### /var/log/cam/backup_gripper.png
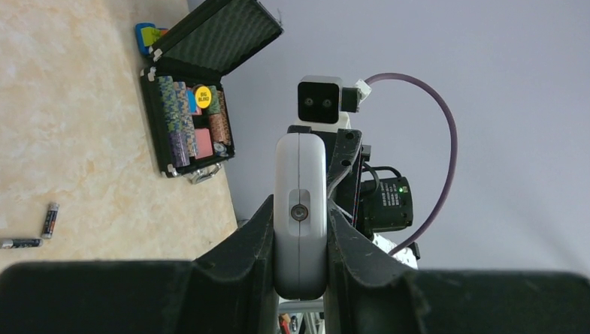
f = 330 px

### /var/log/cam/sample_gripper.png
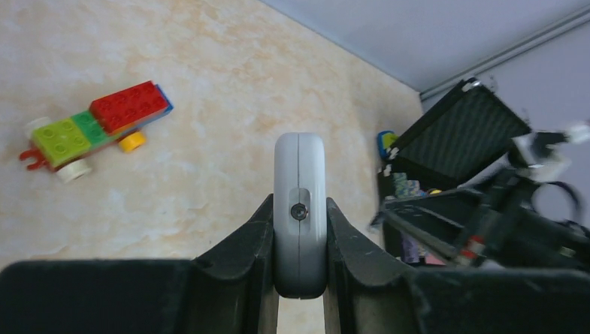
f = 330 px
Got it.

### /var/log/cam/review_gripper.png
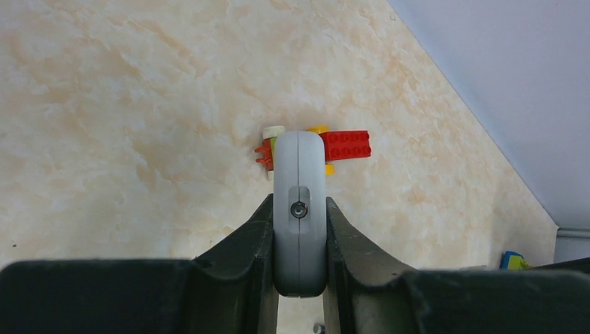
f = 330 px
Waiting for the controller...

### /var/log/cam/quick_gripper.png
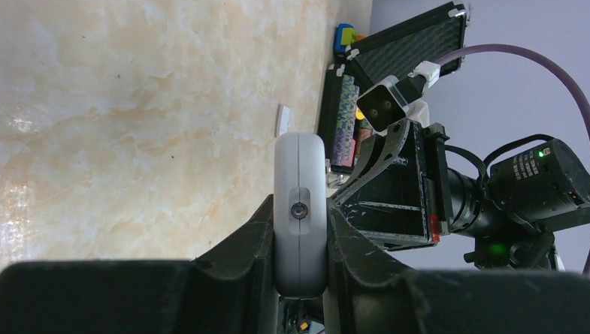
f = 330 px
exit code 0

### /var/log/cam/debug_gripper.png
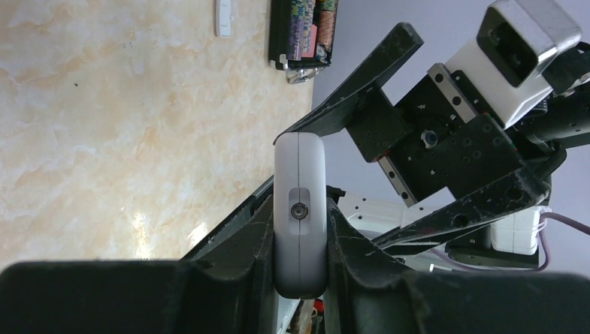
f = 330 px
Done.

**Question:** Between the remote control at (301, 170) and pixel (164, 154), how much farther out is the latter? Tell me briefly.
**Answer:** 25.2cm behind.

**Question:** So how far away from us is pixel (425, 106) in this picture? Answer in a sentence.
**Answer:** I'd say 23.9cm.

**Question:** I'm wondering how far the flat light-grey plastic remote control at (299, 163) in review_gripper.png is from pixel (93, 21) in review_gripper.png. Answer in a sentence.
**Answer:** That's roughly 29.6cm.

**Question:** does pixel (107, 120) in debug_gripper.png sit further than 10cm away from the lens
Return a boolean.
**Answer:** True

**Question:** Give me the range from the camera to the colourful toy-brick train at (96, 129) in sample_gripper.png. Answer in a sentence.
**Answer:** I'd say 30.3cm.

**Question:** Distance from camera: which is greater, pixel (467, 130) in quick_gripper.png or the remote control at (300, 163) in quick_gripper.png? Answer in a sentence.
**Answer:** Pixel (467, 130) in quick_gripper.png is farther.

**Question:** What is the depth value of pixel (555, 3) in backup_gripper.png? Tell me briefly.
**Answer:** About 71.5cm from the camera.

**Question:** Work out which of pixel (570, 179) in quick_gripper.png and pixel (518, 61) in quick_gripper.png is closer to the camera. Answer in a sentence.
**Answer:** I'd say pixel (570, 179) in quick_gripper.png.

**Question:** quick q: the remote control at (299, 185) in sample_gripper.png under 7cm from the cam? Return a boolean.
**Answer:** False

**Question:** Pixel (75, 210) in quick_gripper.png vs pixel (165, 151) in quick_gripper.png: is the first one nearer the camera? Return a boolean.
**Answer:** True

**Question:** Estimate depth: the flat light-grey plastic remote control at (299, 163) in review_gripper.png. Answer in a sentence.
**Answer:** I'd estimate 10.7cm.

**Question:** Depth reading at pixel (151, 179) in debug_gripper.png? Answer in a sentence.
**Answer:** It's 34.3cm away.

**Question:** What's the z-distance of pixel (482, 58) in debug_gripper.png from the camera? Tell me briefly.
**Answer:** Roughly 20.4cm from the viewpoint.

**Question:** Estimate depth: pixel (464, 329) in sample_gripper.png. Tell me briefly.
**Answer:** Somewhere near 3.1cm.

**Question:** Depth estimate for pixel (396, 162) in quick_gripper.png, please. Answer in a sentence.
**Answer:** That's 24.5cm.

